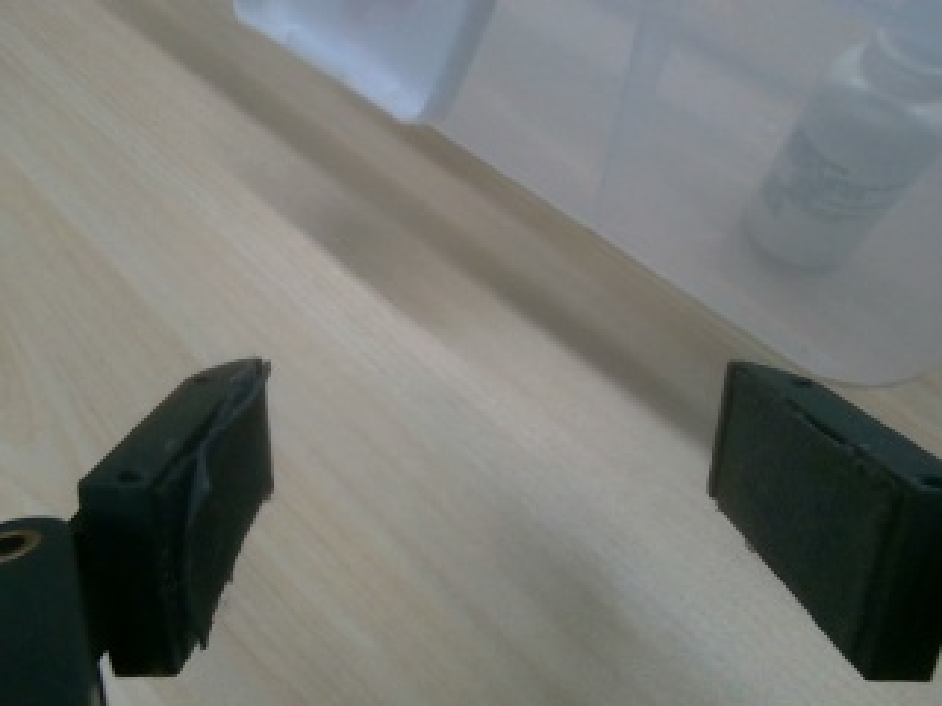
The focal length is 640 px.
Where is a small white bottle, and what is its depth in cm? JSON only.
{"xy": [884, 110], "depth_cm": 13.4}
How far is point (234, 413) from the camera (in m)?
0.083
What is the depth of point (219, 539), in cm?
7.9
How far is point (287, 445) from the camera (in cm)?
16.5
